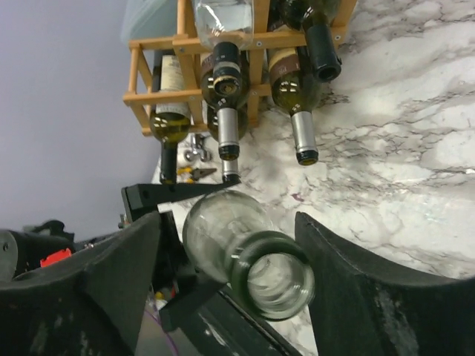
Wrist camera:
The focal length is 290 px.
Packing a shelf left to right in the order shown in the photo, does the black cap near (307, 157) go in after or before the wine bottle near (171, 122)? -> after
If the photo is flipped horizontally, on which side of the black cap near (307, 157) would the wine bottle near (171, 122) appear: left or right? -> right
